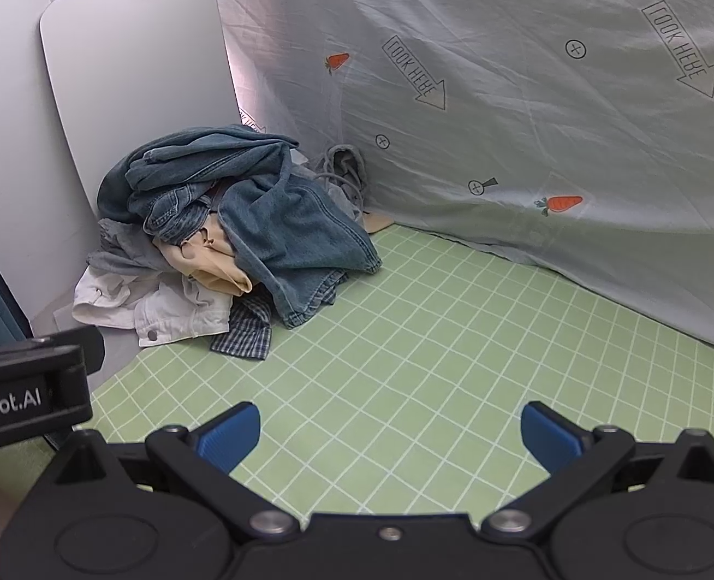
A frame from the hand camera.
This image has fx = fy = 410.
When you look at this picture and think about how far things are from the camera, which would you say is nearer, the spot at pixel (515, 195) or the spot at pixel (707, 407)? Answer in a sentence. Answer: The spot at pixel (707, 407) sits closer.
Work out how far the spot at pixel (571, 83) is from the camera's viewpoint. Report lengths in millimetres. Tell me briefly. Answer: Roughly 453mm.
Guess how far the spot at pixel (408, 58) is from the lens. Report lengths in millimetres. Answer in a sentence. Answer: Its depth is about 565mm.
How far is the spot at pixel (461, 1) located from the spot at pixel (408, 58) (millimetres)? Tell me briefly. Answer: About 129mm.
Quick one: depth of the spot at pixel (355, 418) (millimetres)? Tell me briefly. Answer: Somewhere near 448mm.
